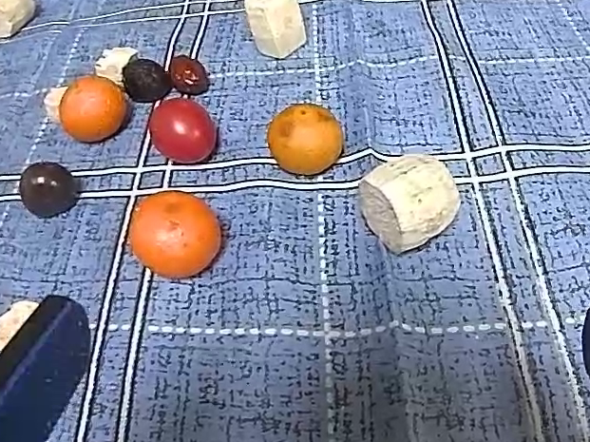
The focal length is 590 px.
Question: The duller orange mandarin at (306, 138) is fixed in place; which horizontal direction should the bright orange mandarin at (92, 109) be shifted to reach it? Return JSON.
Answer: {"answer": "right"}

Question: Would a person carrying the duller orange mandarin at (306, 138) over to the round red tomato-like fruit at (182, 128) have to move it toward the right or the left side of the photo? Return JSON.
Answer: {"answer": "left"}

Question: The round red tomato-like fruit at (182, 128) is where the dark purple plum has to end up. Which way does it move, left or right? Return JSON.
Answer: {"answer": "right"}

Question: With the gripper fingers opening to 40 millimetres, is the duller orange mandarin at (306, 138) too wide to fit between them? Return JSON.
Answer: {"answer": false}

